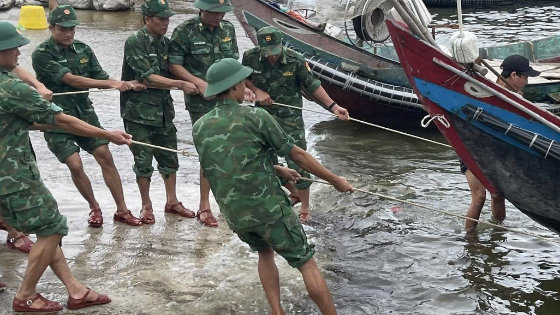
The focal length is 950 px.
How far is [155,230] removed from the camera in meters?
7.47

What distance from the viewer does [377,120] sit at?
36.9ft

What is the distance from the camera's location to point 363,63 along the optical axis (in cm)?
1095

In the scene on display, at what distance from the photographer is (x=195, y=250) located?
7032 millimetres

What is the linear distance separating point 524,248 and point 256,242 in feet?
9.36

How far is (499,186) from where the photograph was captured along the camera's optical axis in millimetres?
6432

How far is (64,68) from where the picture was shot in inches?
287

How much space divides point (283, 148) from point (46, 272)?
2.27 meters

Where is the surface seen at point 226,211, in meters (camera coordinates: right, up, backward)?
(-0.29, -0.29, -5.42)

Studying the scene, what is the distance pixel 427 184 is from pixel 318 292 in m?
3.90

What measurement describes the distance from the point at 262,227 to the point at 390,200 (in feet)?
11.1

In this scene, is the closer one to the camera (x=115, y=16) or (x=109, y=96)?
(x=109, y=96)

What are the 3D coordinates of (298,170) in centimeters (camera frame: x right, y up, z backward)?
(16, -10, -799)

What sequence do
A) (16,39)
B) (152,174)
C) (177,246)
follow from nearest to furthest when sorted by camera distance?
(16,39), (177,246), (152,174)

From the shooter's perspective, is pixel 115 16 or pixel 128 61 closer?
pixel 128 61

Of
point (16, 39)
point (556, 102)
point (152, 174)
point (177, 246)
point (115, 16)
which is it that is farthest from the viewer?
point (115, 16)

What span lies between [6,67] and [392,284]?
2.94 m

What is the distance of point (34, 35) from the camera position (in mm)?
14935

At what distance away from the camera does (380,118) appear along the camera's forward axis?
11172 mm

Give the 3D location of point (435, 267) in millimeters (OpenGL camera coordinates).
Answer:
(1170, -828, -7101)

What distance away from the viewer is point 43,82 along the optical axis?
725 cm

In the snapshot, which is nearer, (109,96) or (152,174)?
(152,174)

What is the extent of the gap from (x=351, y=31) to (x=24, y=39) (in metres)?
6.15
